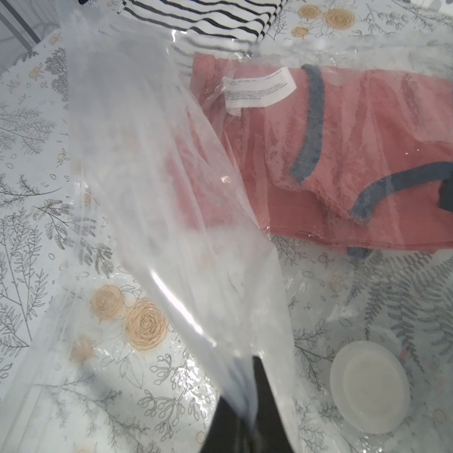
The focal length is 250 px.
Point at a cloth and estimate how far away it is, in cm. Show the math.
Position in the image: (265, 136)
Edges: (330, 248), (346, 70)
Apparent size = sqrt((346 - 330)^2 + (248 - 70)^2) = 179 px
Real size: about 17.8 cm
Distance from the camera = focal length * real size / apparent size = 250 * 17.8 / 179 = 24.9 cm
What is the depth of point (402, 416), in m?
0.182
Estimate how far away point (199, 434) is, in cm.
18.4
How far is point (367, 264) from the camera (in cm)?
22.0
